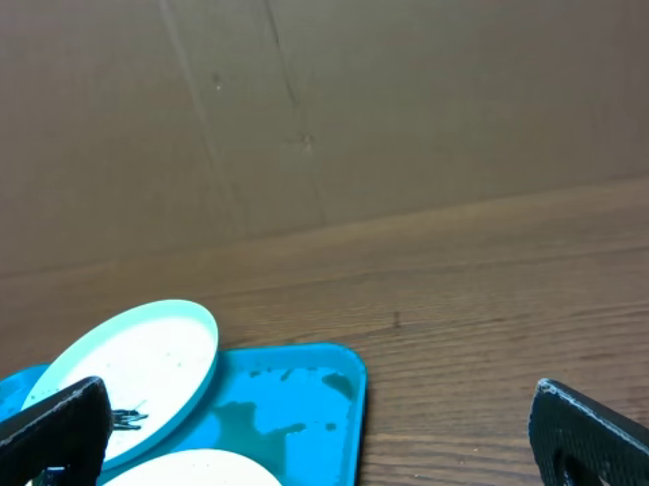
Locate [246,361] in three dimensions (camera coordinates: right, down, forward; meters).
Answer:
(-0.072, 0.109, 0.405)

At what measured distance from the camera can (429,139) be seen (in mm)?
576

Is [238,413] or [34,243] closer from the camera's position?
[238,413]

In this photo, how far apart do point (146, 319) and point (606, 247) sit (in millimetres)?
477

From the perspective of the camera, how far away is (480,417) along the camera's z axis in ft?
0.984

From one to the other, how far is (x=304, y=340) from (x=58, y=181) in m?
0.551

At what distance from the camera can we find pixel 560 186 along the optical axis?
1.881 ft

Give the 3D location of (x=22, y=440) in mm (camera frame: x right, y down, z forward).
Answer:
(-47, 31, 67)

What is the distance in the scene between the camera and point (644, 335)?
12.87 inches

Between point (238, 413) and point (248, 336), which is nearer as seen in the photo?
point (238, 413)

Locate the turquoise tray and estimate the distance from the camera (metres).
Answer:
[296,393], 0.359 metres

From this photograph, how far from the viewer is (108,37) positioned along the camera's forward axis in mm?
591

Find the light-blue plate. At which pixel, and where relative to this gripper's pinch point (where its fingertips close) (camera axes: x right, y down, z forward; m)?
(148, 357), offset (-0.175, 0.080, 0.339)

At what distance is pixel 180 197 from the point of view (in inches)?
27.10

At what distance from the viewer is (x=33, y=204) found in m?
0.751

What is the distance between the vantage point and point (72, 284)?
0.721 metres

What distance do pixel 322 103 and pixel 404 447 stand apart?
43.4cm

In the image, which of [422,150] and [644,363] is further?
[422,150]

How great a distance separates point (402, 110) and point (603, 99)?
234 mm
